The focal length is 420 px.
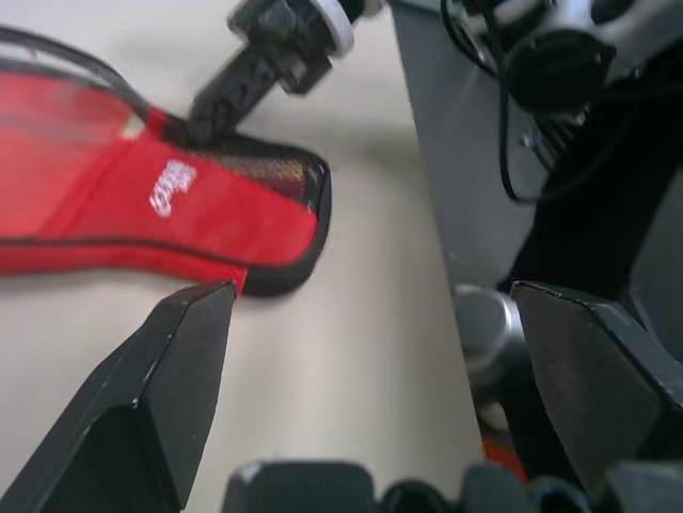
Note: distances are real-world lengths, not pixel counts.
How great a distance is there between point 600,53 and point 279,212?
20.4cm

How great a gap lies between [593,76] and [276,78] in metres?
0.187

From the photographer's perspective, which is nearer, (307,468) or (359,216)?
(307,468)

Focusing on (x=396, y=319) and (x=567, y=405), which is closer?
(x=567, y=405)

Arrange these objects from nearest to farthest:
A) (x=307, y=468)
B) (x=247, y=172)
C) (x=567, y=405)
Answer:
(x=307, y=468) < (x=567, y=405) < (x=247, y=172)

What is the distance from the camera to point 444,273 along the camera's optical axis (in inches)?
9.47

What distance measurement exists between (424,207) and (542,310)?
7.55 inches

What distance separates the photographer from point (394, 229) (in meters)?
0.255

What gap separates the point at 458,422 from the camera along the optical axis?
180 millimetres

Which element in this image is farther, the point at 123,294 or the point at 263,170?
the point at 263,170

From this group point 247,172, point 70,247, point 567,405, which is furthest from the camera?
point 247,172

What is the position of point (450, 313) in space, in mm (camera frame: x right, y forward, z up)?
(59, 222, -28)

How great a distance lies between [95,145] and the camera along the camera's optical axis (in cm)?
22.3

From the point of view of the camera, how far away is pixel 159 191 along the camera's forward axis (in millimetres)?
200

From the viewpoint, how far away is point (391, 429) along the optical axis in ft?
0.562

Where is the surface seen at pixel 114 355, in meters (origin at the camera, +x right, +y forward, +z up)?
(-0.035, 0.065, -0.015)

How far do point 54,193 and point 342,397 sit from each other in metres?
0.162

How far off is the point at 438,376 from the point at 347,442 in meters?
0.055

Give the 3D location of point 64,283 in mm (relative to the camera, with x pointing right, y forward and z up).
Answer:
(-120, 179, -10)

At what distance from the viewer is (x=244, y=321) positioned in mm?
189

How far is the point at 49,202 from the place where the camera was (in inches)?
7.44

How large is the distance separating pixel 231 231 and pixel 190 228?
0.060ft

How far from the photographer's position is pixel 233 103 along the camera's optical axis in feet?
0.785
